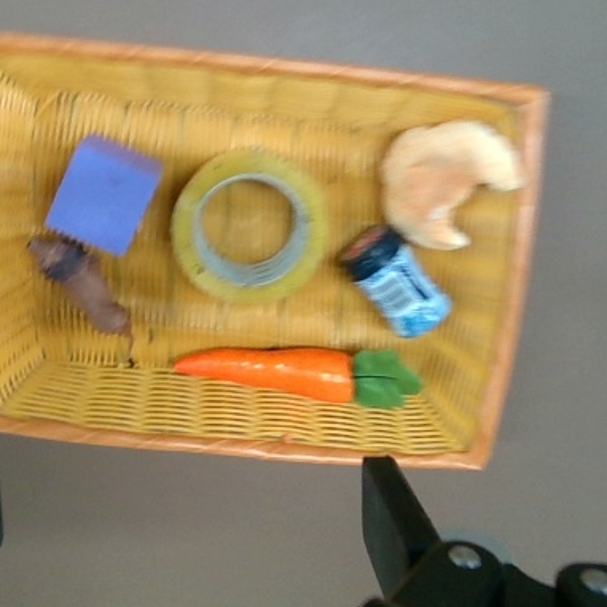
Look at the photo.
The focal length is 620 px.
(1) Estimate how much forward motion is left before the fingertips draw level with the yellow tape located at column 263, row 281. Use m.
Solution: 0.30 m from the fingertips.
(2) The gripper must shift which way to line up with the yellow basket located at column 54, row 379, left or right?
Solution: Pretty sure it's left.
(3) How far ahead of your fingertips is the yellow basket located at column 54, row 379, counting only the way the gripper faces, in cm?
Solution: Roughly 32 cm.
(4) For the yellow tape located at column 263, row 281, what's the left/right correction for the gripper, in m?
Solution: I'd say 0.04 m to the right.
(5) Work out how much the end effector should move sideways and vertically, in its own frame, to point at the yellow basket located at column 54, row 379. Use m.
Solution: It's 0.12 m to the left and 0.09 m down in the gripper's frame.
